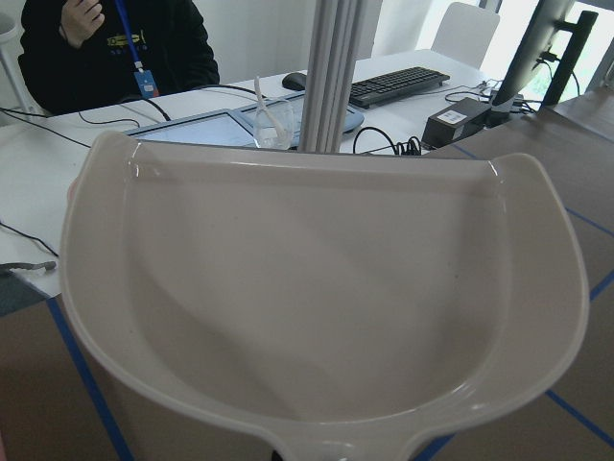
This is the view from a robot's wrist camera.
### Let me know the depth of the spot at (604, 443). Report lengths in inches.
About 18.2 inches

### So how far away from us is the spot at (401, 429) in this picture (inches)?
About 7.1 inches

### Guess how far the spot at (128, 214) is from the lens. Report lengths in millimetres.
About 246 millimetres

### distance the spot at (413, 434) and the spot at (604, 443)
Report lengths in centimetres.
About 41.9 centimetres

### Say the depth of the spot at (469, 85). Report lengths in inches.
About 59.8 inches

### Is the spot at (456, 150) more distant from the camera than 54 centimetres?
Yes

